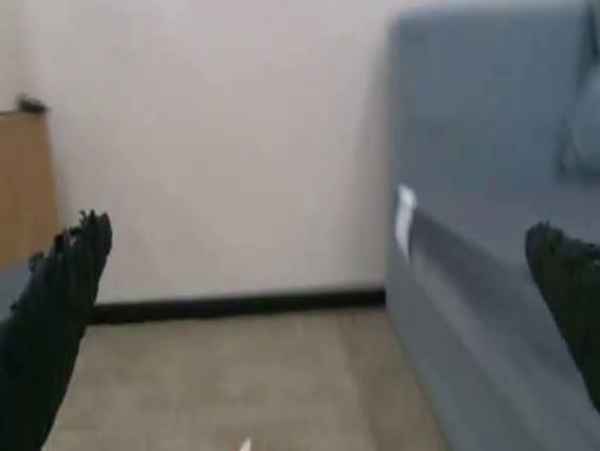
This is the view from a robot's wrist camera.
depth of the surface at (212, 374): 108.1 centimeters
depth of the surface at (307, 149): 127.4 centimeters
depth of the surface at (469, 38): 110.7 centimeters
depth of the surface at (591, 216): 75.7 centimeters
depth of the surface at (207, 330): 126.2 centimeters
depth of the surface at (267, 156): 126.8 centimeters
